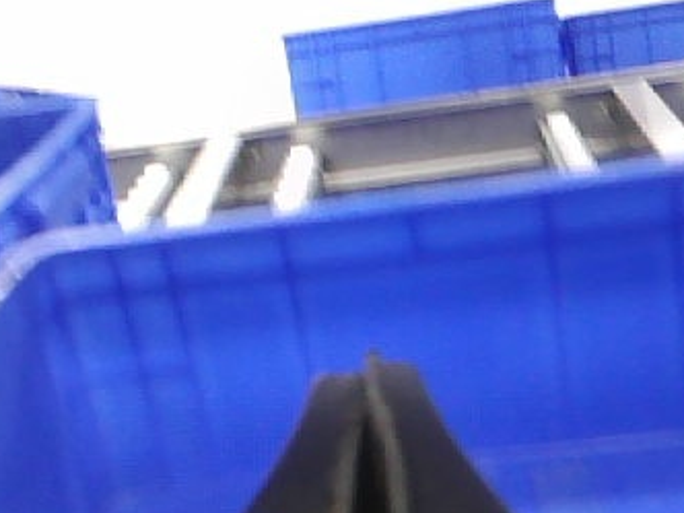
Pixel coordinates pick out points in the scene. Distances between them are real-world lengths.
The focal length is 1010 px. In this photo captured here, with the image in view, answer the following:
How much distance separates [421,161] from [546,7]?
1.538 feet

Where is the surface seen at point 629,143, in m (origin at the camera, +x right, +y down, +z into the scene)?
(0.327, -0.129, 1.148)

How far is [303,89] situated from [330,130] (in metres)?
0.391

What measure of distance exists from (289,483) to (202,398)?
500mm

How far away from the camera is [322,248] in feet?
1.766

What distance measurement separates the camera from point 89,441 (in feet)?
1.905

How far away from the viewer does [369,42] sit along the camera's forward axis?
156.5cm

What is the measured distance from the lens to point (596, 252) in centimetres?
53.0

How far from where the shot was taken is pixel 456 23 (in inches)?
61.03

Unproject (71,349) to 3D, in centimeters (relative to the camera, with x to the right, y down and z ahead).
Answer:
(-14.8, 5.0, 56.5)

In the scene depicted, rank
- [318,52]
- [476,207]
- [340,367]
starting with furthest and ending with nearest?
[318,52] → [340,367] → [476,207]

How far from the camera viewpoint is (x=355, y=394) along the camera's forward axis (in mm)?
106

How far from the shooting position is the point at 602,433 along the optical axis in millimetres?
574

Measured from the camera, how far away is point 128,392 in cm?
58.1

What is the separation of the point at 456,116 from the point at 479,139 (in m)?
0.039

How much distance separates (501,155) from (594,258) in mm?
684

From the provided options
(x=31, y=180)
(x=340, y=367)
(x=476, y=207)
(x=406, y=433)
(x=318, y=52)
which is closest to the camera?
(x=406, y=433)

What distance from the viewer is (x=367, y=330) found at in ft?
1.826

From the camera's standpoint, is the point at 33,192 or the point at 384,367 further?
the point at 33,192

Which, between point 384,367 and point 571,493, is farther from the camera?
point 571,493

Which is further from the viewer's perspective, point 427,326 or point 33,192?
point 33,192

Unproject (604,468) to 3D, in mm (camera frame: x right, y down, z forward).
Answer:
(142, 114, 562)

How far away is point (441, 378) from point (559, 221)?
11.0 centimetres
